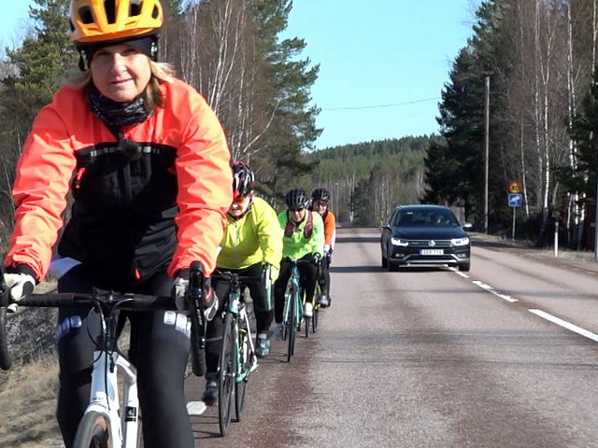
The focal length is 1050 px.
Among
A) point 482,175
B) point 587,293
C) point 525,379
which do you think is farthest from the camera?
point 482,175

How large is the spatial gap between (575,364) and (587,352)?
2.92ft

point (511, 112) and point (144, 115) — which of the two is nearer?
point (144, 115)

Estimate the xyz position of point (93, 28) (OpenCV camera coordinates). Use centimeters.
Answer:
(-60, -57, 304)

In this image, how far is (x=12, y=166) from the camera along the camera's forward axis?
54333mm

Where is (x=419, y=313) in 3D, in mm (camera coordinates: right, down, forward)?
(1621, 1207, 14321)

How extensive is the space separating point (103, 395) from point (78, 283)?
18.4 inches

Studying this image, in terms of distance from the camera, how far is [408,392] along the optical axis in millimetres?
7720

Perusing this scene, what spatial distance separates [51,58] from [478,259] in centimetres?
2514

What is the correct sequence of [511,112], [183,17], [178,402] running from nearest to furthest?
[178,402] < [183,17] < [511,112]

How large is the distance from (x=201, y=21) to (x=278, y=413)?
36847 millimetres

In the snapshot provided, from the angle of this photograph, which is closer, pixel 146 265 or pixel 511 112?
pixel 146 265

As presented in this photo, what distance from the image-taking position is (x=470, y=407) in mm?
7094

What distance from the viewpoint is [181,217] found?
3122 millimetres

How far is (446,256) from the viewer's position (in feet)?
76.3

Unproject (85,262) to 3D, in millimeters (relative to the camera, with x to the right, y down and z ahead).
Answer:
(-680, 124, 3329)

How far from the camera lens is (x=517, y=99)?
2136 inches

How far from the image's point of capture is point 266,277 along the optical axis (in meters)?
7.67

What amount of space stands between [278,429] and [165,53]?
119 feet

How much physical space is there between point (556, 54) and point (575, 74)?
57.4 inches

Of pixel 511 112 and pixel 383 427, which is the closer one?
pixel 383 427

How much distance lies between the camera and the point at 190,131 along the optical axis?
319 cm

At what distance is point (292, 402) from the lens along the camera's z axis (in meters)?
7.34
